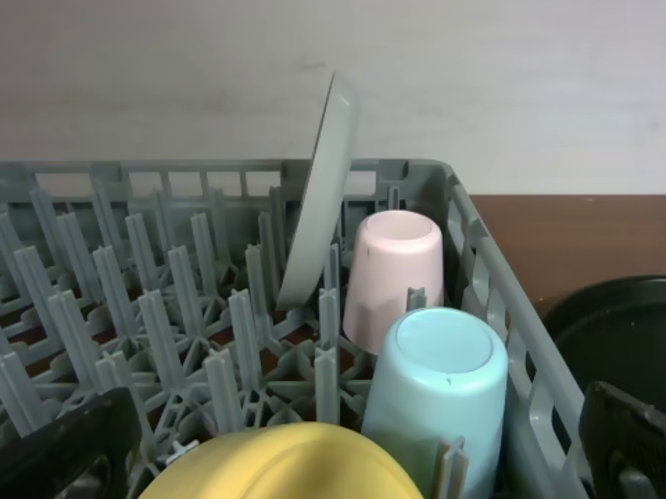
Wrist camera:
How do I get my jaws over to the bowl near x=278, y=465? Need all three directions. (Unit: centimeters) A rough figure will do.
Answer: Left by 3 cm, down by 5 cm, forward by 3 cm.
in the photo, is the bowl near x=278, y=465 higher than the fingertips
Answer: No.
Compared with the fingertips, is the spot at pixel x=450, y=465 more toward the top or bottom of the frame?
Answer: Bottom.
